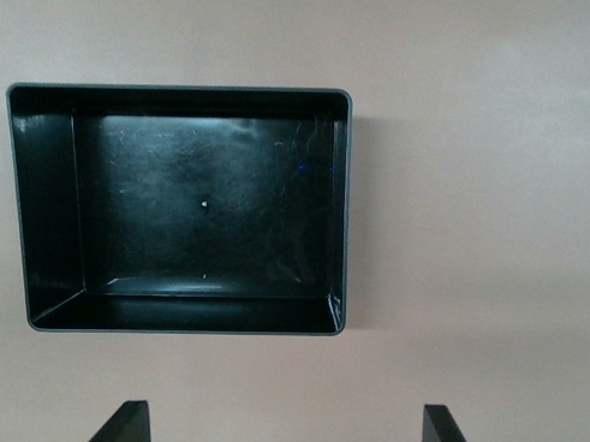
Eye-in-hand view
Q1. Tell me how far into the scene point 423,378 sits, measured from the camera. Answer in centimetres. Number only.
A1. 56.7

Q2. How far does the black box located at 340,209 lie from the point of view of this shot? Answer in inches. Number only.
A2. 19.7

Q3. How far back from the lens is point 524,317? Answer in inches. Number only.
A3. 21.7

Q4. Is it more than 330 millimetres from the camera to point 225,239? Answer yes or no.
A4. yes

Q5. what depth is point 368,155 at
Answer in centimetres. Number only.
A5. 54.2

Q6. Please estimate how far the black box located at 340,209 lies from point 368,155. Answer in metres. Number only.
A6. 0.085

